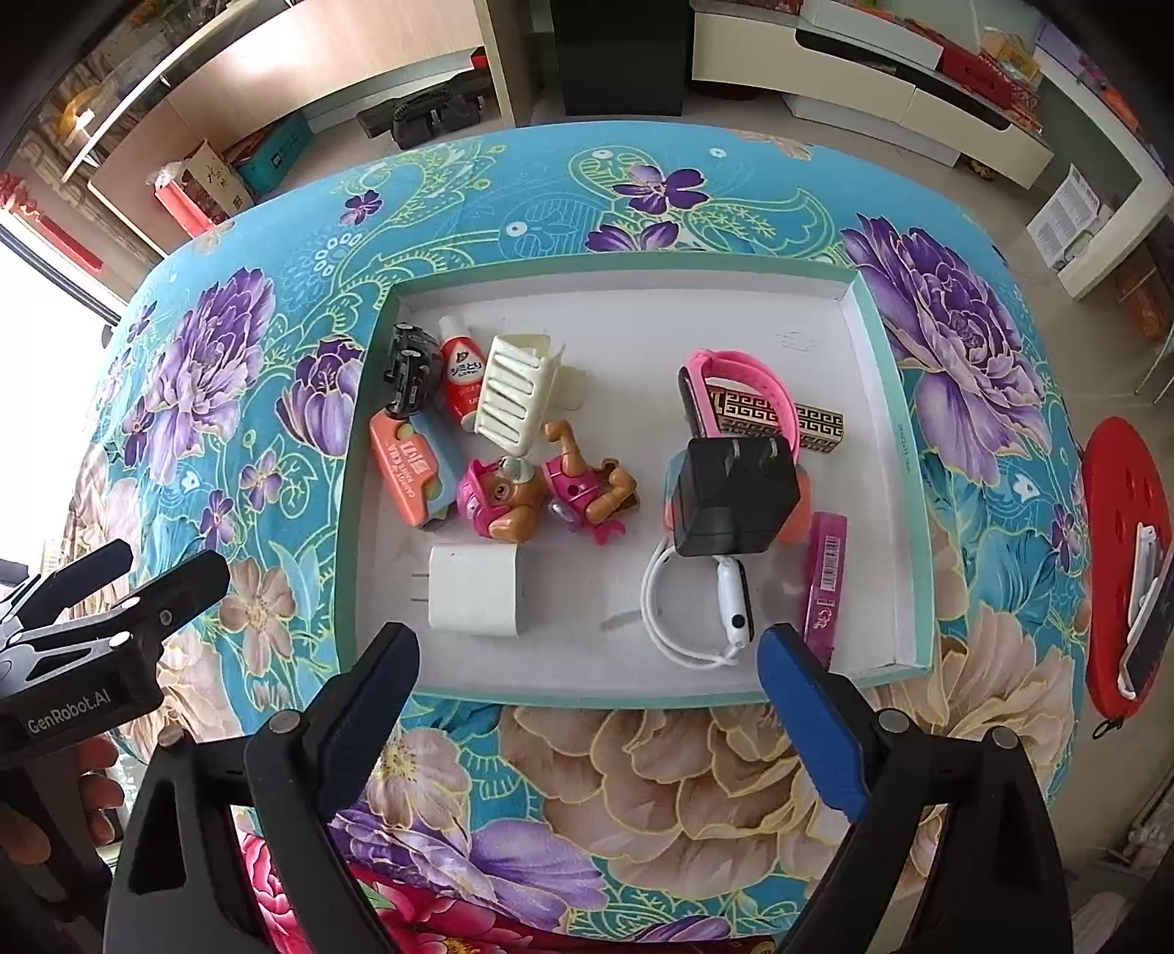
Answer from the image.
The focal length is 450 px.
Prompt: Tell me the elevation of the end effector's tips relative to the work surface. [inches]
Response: The tips are 3 in up.

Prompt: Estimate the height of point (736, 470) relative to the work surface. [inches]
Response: Its height is 3 in.

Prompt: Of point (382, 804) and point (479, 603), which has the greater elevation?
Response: It's point (479, 603).

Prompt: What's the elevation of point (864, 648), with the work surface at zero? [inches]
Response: It's 0 in up.

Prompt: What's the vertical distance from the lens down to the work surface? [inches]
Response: It's 8 in up.

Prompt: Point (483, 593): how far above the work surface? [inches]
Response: It's 1 in up.

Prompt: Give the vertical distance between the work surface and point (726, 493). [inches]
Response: It's 3 in up.

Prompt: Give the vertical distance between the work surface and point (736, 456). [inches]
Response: Its height is 3 in.

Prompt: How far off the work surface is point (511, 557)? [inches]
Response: It's 1 in up.

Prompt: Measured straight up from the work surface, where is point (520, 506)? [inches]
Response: It's 1 in up.

